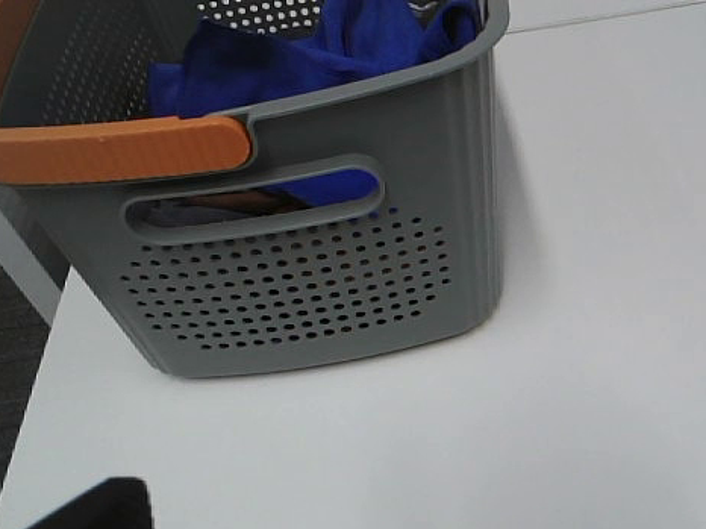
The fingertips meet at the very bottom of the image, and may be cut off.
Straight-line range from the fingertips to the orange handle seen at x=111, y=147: 26cm.
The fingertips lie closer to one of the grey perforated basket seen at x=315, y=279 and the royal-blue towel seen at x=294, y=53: the grey perforated basket.
